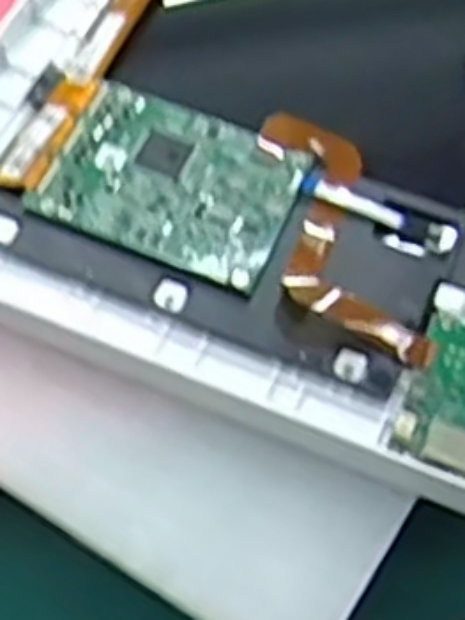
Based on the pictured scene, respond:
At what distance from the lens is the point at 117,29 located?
492 millimetres

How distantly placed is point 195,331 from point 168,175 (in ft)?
0.219

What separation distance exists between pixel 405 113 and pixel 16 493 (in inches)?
36.63

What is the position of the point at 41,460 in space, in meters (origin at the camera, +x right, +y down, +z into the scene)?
(-0.066, 0.051, 0.402)

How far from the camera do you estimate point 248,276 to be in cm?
42.9

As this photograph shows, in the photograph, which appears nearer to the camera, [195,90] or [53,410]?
[53,410]

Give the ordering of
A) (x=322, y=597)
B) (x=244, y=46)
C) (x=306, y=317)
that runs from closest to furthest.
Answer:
(x=322, y=597), (x=306, y=317), (x=244, y=46)

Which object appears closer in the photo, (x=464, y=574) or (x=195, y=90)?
(x=464, y=574)

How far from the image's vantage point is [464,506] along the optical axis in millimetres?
392

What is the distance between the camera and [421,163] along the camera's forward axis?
4.268 feet

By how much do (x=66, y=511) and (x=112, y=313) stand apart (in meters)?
0.072

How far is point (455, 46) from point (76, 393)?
84.1cm

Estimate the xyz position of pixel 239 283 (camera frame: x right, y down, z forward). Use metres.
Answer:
(0.002, -0.010, 0.428)

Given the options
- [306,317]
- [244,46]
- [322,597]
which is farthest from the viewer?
[244,46]

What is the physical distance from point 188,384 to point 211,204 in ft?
0.261

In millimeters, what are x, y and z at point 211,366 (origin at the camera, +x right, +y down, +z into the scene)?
(-8, 20, 418)

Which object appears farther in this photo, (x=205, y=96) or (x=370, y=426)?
(x=205, y=96)

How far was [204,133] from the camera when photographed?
0.461 metres

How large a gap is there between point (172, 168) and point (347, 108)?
844 mm

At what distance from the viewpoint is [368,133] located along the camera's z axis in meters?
1.282

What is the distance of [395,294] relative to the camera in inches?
16.96

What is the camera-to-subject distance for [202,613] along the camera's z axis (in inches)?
14.88

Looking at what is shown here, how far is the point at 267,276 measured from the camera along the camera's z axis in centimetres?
43.3
